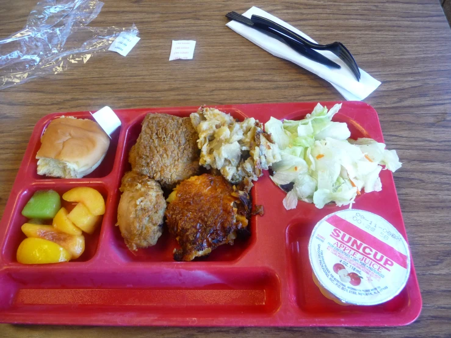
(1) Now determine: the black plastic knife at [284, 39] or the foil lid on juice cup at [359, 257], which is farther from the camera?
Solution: The black plastic knife.
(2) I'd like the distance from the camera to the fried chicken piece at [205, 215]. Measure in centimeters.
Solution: 33.9 cm.
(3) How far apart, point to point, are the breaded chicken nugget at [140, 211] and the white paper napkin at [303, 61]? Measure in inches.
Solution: 9.0 in.
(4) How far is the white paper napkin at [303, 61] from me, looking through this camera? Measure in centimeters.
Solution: 44.5 cm.
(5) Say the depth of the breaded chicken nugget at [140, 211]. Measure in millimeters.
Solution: 339 mm.
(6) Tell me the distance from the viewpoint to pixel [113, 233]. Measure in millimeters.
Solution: 353 mm.
